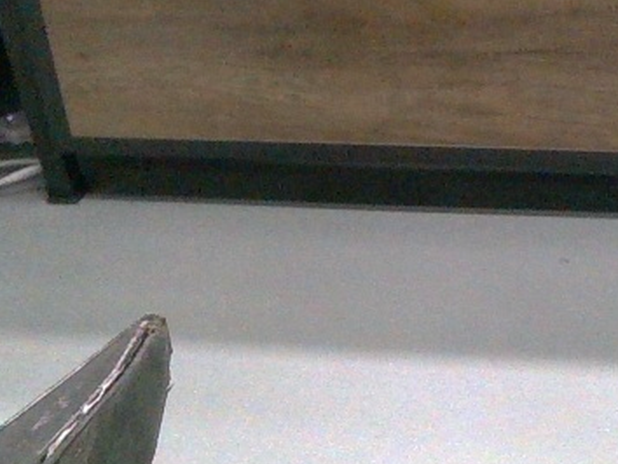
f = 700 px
> Let me check the distance from the spot at pixel (219, 84) to the spot at pixel (578, 135). I need it in millimeters.
The distance is about 512 millimetres.
> Can you tell if the spot at pixel (292, 121) is more than 400 millimetres away from the camera?
Yes.
> Say the depth of the spot at pixel (343, 23). I need it in millimeters.
Approximately 904 millimetres.
> Estimate depth: the spot at pixel (578, 135). I need it in millimeters.
Approximately 935 millimetres.
> Of the two, the spot at pixel (147, 20) and the spot at pixel (96, 452), which one is farther back?
The farther one is the spot at pixel (147, 20).
> Along the viewing direction, how far away is the spot at pixel (219, 84)? I need it in millimeters.
Estimated at 992 millimetres.
> What depth would a depth sensor at the camera report for the spot at pixel (278, 16)? I need it in millimeters.
Somewhere near 914 millimetres.
> What's the distance between the spot at pixel (343, 23) and the spot at pixel (147, 20)? I need it in millimeters.
About 268 millimetres apart.
